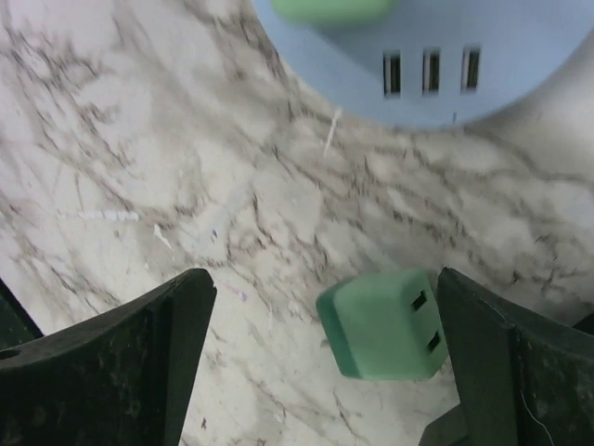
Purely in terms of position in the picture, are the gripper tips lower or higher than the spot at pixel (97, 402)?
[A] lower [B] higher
[B]
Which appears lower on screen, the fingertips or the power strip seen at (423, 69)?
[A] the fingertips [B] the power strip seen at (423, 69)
[A]
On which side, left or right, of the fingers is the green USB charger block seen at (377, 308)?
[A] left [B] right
[B]
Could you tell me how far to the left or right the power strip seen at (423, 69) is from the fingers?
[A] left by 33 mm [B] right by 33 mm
[B]
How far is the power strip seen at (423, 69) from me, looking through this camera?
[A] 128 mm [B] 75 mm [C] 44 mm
[A]
